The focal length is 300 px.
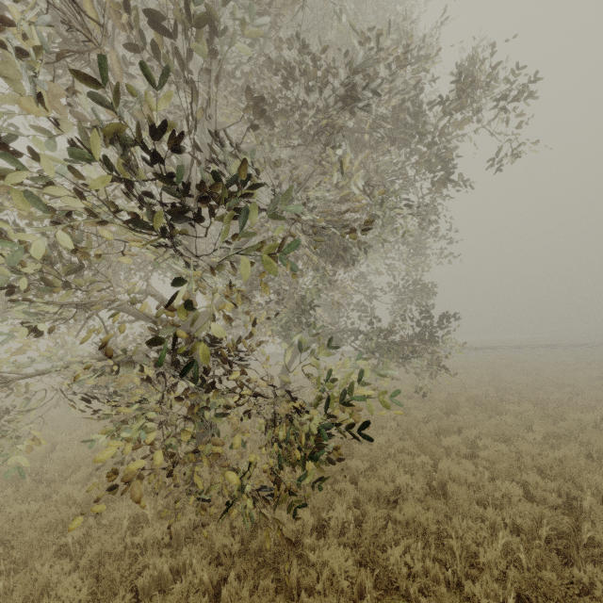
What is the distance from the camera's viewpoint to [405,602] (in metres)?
4.15

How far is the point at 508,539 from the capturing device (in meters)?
4.48

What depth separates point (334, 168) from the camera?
3770 mm

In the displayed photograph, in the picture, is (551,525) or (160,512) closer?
(551,525)

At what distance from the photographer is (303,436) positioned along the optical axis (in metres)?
2.87

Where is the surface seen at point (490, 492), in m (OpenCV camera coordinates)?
(3.85, 3.88, 6.14)

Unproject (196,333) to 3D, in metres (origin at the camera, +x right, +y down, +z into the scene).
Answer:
(-0.77, 0.23, 2.21)

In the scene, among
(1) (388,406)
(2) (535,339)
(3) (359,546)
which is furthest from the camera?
(2) (535,339)

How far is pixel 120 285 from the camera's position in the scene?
313 inches

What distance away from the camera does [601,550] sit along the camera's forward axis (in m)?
4.52

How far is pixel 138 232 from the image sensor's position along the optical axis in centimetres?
252

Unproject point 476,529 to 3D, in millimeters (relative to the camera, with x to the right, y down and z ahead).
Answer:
(2969, 3865, 5121)

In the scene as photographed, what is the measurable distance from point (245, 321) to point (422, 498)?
6433 millimetres

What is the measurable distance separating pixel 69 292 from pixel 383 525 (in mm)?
6318

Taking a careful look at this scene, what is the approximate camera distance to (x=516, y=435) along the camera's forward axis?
9148 millimetres

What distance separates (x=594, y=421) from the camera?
10.4 meters

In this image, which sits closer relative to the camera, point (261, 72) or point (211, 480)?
point (211, 480)

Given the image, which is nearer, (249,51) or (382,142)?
(249,51)

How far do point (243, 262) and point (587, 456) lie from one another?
37.2 ft

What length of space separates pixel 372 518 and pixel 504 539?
6.27ft

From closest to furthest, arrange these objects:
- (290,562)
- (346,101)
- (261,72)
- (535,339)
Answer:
1. (346,101)
2. (290,562)
3. (261,72)
4. (535,339)

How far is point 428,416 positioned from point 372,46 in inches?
443
